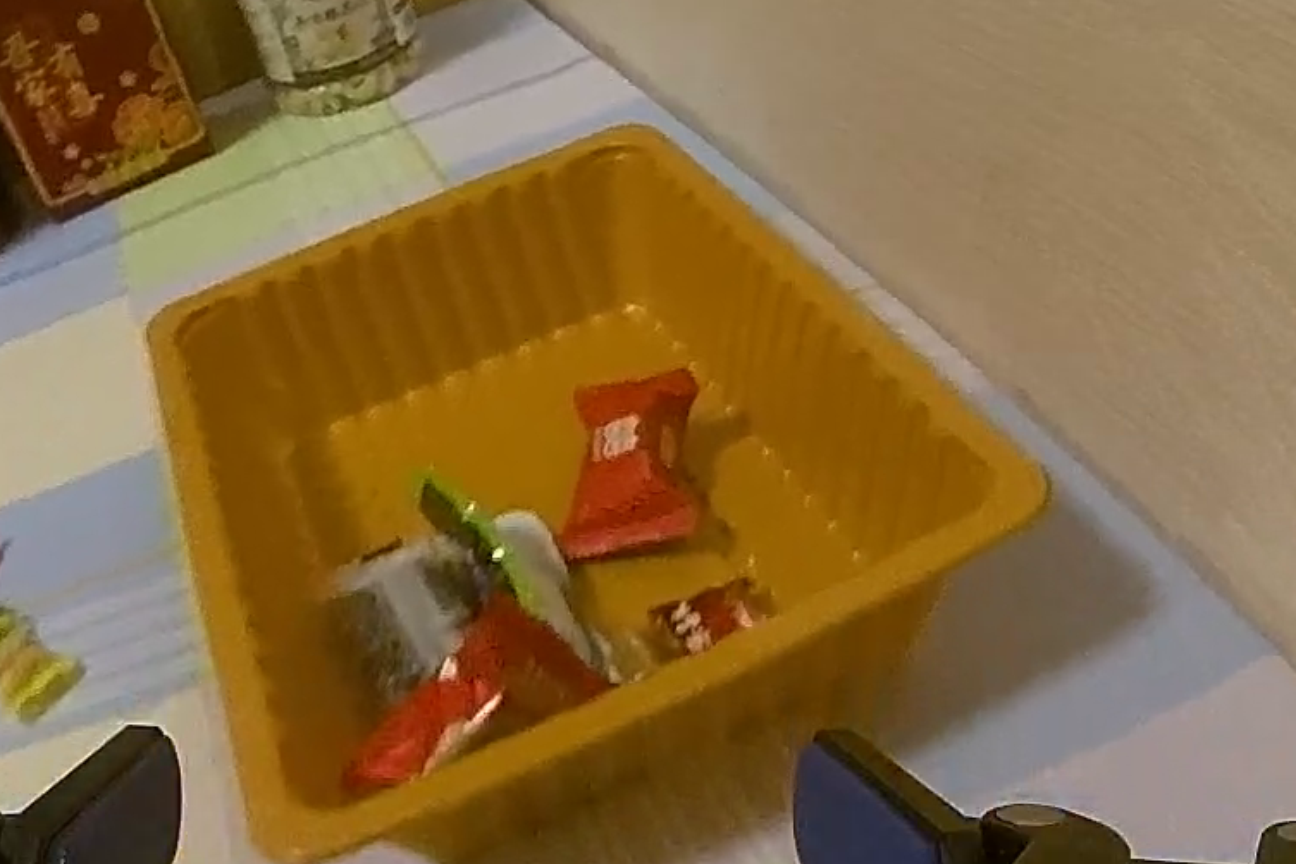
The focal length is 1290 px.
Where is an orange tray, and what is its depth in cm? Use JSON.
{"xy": [438, 334], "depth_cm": 50.4}
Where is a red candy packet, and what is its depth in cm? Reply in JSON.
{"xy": [629, 498], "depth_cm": 40.2}
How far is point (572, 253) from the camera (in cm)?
50.5
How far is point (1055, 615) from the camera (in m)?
0.348
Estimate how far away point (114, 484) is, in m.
0.521
